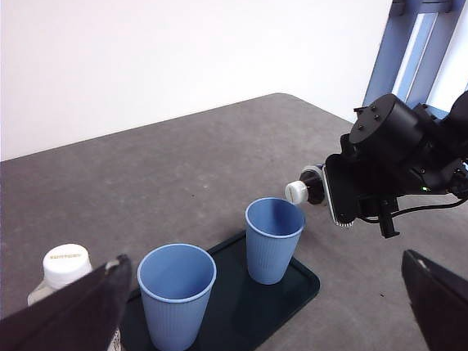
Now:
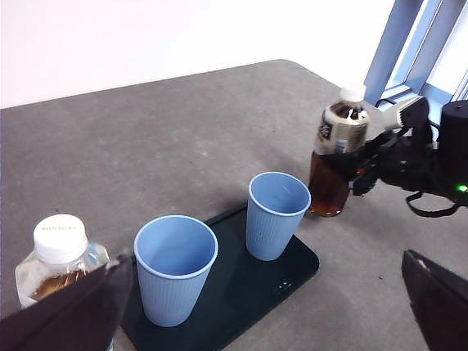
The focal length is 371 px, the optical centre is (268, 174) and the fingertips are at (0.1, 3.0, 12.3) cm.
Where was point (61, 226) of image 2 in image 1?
[67, 254]
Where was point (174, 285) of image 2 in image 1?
[177, 309]
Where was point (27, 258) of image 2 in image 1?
[38, 286]
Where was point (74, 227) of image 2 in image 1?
[78, 254]
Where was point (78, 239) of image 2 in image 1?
[83, 264]
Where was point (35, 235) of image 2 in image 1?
[44, 263]
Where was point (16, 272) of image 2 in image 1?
[29, 299]
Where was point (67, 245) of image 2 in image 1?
[73, 270]
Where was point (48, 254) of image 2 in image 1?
[56, 279]
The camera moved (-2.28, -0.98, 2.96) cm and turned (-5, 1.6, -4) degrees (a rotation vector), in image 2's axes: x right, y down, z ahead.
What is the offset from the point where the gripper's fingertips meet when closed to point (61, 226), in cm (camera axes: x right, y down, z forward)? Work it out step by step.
Match in image 1: (67, 254)
Lens distortion: small
Without the rotation = (67, 254) rotated by (5, -1.6, 4) degrees = (52, 207)
Parallax in y = 207 - 226 = -19 px
Pixels from centre = 207 - 174 = 33 px
Depth = (focal length * move down - pixels from centre * move ahead) / parallax = (371 * (-0.98) - 33 * 2.96) / (-19) = (-363.58 - 97.68) / (-19) = -461.26 / (-19) = 24.3 cm
Right of the camera = (x - centre x) * depth / focal length = (61 - 268) * 24.3 / 371 = -13.6 cm
Down from the camera = (y - centre y) * depth / focal length = (226 - 174) * 24.3 / 371 = 3.4 cm
From the fingertips = (right, down, depth) - fingertips = (-13.6, 3.4, 24.3) - (0.1, 3.0, 12.3) = (-13.7, 0.4, 12.0) cm
Would closing now pinch that exact spot? no
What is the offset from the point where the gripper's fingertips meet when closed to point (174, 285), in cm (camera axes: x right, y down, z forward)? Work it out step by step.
Match in image 1: (177, 309)
Lens distortion: small
Without the rotation = (177, 309) rotated by (5, -1.6, 4) degrees = (161, 267)
Parallax in y = 267 - 285 = -18 px
Pixels from centre = 267 - 174 = 93 px
Depth = (focal length * move down - pixels from centre * move ahead) / parallax = (371 * (-0.98) - 93 * 2.96) / (-18) = (-363.58 - 275.28) / (-18) = -638.86 / (-18) = 35.5 cm
Right of the camera = (x - centre x) * depth / focal length = (174 - 268) * 35.5 / 371 = -9.0 cm
Down from the camera = (y - centre y) * depth / focal length = (285 - 174) * 35.5 / 371 = 10.6 cm
From the fingertips = (right, down, depth) - fingertips = (-9.0, 10.6, 35.5) - (0.1, 3.0, 12.3) = (-9.1, 7.6, 23.2) cm
Would closing now pinch that exact spot? no
